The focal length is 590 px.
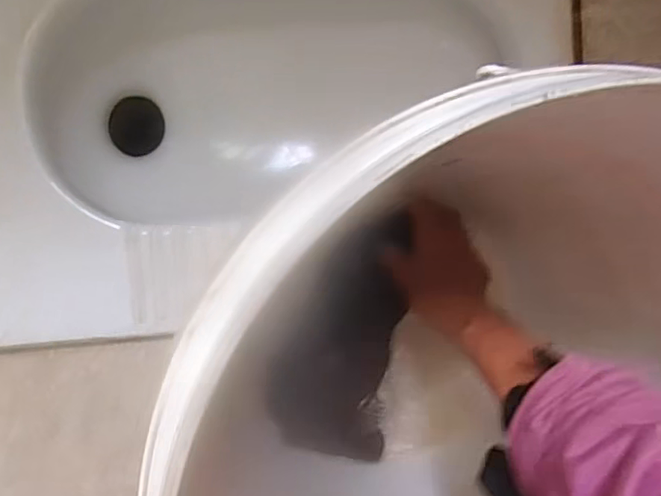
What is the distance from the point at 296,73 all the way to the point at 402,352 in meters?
0.29

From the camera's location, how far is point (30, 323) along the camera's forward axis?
0.49 metres

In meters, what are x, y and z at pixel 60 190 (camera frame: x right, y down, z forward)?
(-0.238, -0.051, 0.488)

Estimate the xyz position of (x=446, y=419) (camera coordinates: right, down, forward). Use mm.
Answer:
(101, 154, 556)

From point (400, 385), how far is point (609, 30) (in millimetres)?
387

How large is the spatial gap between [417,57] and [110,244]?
34.9 centimetres

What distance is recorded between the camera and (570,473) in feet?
0.92

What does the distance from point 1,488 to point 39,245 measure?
221 millimetres

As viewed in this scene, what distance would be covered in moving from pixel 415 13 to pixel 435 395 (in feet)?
1.20

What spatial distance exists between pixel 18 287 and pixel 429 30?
45.4 cm

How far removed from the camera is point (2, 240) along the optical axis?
0.48m

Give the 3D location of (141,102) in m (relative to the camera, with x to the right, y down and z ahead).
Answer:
(-0.224, -0.171, 0.659)

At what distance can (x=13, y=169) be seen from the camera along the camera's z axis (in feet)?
1.55

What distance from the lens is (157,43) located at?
0.56 meters

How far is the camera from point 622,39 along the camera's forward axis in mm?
584

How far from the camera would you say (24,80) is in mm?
473

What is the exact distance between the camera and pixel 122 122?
655 mm

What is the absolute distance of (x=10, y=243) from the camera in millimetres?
480
